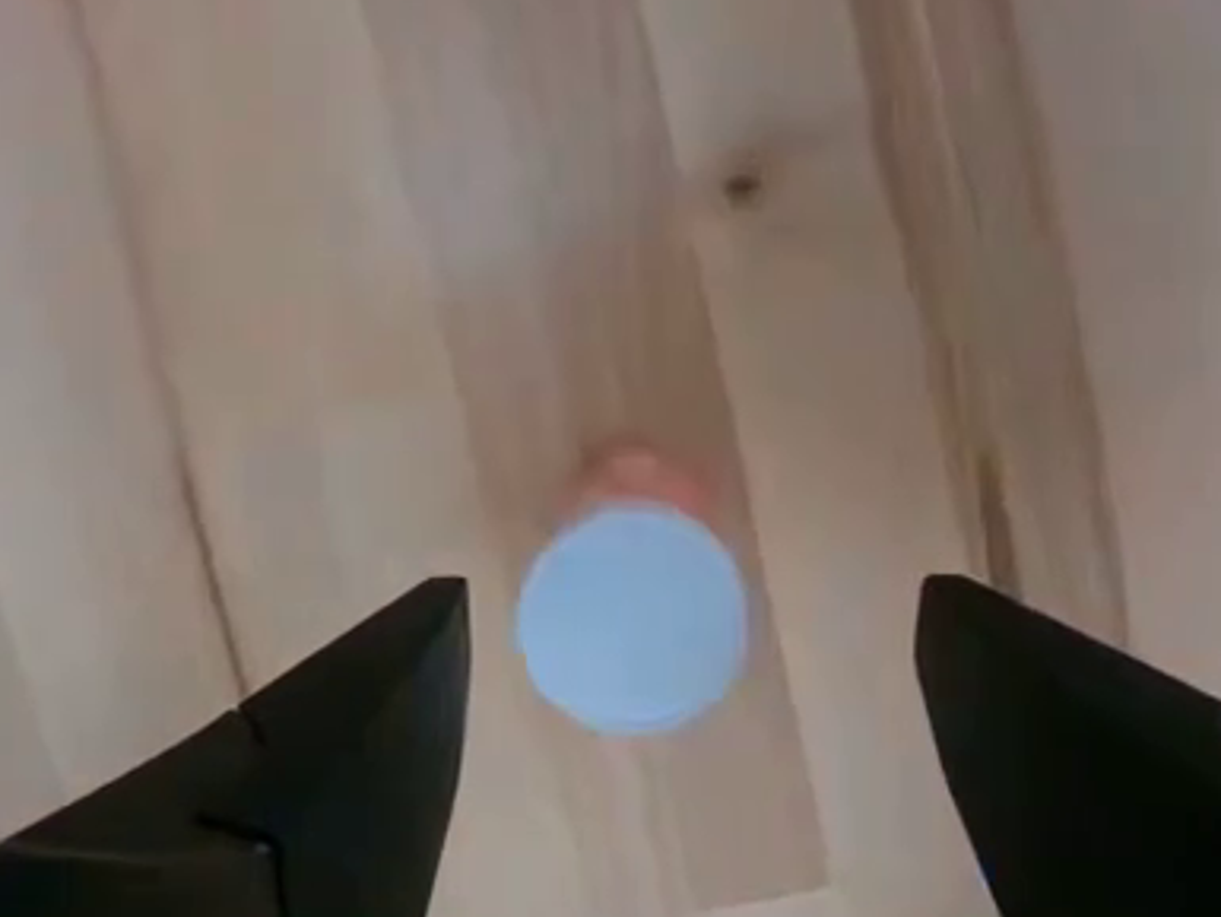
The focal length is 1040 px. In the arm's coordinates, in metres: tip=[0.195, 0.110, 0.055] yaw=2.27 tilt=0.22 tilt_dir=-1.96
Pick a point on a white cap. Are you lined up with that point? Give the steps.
White cap: pixel (632, 607)
Going straight down, the gripper lands at: (720, 602)
Gap right in the image ~ -0.011 m
Gap up in the image ~ 0.000 m
Image right, in the arm's axes = (cos(yaw), sin(yaw)) = (cos(2.27), sin(2.27)) = (-0.644, 0.765)
Image up, in the arm's axes = (-sin(yaw), cos(yaw)) = (-0.765, -0.644)
Move = gap right * image right + gap up * image up = -0.011 * (-0.644, 0.765) + 0.000 * (-0.765, -0.644) = (0.007, -0.008) m
Target = tip + move = (0.195, 0.110) + (0.007, -0.008) = (0.202, 0.102) m
Distance to move = sqrt(0.007**2 + (-0.008)**2) = 0.011 m
Lined up (within 0.02 m)? 0.011 < 0.02, so yes
